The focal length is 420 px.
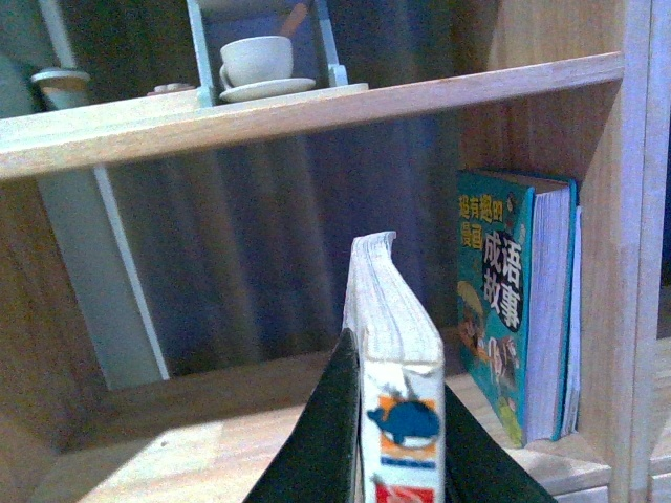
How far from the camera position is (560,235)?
0.339 meters

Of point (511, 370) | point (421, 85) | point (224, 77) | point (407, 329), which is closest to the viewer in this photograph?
point (407, 329)

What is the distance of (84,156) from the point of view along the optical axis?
0.832ft

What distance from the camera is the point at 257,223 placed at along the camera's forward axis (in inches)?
26.48

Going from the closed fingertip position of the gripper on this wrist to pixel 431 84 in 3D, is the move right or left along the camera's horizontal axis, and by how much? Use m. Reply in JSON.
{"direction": "right", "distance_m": 0.051}

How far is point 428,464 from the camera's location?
2.45 inches

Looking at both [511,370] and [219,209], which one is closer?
[511,370]

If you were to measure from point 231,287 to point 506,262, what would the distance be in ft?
1.520

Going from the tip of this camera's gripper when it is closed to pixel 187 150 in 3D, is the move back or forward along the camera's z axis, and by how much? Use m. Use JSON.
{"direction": "forward", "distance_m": 0.156}

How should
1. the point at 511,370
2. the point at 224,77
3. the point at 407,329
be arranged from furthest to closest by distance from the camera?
1. the point at 511,370
2. the point at 224,77
3. the point at 407,329

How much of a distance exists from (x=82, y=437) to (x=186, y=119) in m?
0.495

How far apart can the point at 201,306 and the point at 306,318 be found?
17.8 centimetres

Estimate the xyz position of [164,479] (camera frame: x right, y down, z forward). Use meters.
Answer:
(-0.184, 0.239, 0.446)

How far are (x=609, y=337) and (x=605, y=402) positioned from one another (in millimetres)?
64

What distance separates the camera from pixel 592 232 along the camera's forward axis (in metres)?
0.325

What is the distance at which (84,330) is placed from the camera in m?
0.608

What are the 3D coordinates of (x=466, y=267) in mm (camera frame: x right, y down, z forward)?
(155, 13, 493)

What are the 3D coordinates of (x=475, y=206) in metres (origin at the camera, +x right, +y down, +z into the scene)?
(0.148, -0.053, 0.440)

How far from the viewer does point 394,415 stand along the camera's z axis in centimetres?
6.3

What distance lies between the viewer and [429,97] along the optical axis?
0.852 ft

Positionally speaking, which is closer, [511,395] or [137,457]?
[511,395]

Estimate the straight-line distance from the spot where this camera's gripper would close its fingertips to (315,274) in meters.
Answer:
0.604

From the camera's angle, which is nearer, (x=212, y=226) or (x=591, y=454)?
(x=591, y=454)

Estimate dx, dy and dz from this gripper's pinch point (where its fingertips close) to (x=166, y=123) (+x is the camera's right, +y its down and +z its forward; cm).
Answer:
(-11.1, -10.3, 15.1)

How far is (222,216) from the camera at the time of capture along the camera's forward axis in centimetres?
66.4

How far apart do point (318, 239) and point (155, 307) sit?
0.294 m

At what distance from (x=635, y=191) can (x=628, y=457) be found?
0.234 metres
